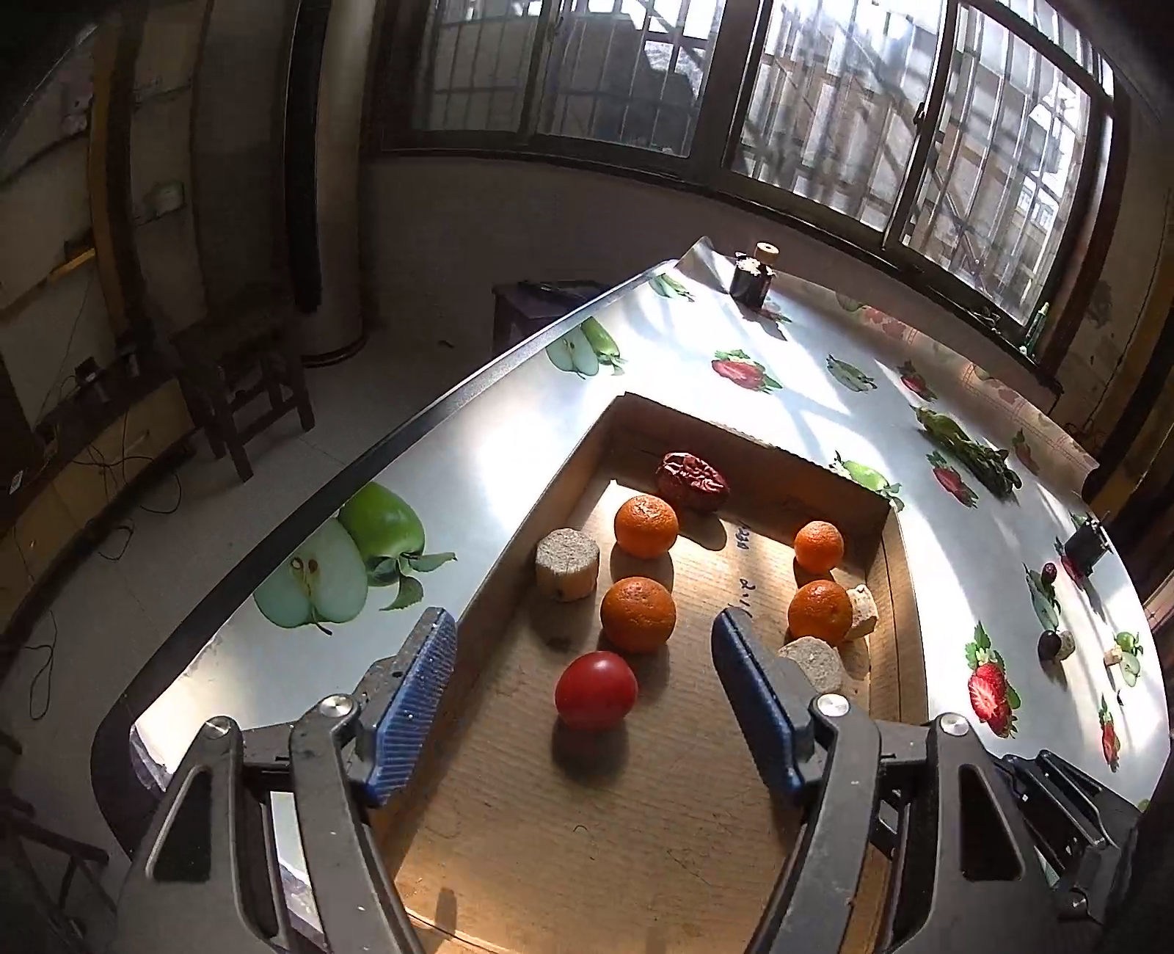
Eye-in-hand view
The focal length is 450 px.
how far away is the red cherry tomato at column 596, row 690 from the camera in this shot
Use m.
Somewhere near 0.156 m.
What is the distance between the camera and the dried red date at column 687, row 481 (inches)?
Close to 10.0 in.
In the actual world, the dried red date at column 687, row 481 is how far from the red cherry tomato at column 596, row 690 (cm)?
Around 13.7 cm, point to point.
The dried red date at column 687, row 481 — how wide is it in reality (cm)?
Looks like 3.0 cm.
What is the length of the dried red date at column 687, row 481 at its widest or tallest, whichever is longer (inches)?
It's about 1.7 in long.
